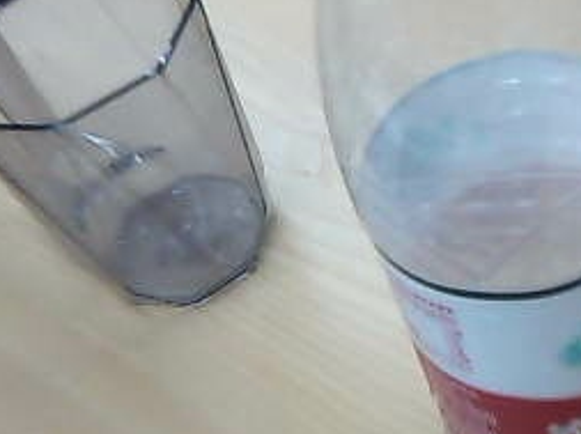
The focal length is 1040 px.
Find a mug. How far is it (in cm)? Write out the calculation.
Pixel: (109, 125)
Edge pixels: (1, 176), (233, 90)
Apparent span = sqrt((233 - 1)**2 + (176 - 90)**2) = 247 px
Real span ~ 7.3 cm
Distance = focal length * real span / apparent span = 1040 * 7.3 / 247 = 30.7 cm
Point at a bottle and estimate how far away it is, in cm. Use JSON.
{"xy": [497, 150], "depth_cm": 17.0}
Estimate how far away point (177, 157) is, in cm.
31.7
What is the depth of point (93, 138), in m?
0.29
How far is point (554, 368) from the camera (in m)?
0.20
